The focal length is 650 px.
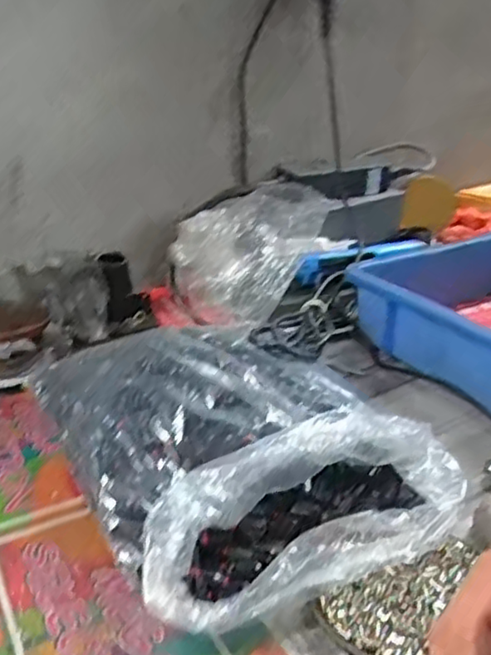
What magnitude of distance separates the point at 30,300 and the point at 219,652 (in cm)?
46.6

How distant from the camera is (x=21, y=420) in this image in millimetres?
566

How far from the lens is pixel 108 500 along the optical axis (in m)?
0.41

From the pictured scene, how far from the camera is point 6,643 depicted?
1.177ft

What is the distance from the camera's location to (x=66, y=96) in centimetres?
66.9

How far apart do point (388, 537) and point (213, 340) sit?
0.763 ft

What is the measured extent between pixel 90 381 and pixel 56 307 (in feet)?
0.72

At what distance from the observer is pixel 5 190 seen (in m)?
0.67

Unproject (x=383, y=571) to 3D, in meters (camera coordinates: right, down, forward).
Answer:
(0.081, 0.145, 0.394)

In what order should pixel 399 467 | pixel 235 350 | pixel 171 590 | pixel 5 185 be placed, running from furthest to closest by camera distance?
1. pixel 5 185
2. pixel 235 350
3. pixel 399 467
4. pixel 171 590

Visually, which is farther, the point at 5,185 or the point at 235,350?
the point at 5,185

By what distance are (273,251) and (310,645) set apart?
1.423 feet

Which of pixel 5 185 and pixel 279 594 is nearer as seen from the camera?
pixel 279 594

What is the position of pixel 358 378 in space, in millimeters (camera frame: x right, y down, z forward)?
(107, 50, 642)

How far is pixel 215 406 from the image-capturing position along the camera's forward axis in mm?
483

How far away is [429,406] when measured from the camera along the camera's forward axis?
0.62 metres

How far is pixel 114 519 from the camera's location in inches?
15.89

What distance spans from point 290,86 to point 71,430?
1.964 ft

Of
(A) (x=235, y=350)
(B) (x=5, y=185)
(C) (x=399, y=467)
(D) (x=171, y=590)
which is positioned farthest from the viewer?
(B) (x=5, y=185)

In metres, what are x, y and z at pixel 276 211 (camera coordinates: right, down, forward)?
(0.030, -0.119, 0.691)

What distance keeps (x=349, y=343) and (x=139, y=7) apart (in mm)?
425

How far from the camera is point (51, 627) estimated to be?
1.217 feet

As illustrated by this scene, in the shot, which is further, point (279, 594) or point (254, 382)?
point (254, 382)
